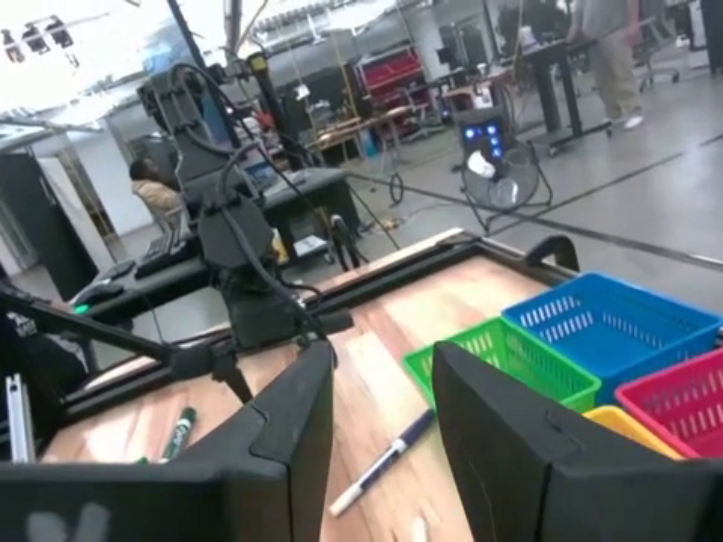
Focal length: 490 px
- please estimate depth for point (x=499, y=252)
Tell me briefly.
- Point (x=499, y=252) has a depth from the camera of 77.5cm.
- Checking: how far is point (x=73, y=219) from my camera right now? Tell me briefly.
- From the viewpoint of this photo, point (x=73, y=219) is 380.8cm away.
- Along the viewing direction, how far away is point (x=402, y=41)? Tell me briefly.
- From the lens, point (x=402, y=41) is about 437.9cm away.
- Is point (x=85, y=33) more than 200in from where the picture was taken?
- No.
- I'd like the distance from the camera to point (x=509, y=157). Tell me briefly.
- From the viewpoint of this photo, point (x=509, y=157) is 356.4cm away.
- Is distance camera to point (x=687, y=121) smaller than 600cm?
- Yes.
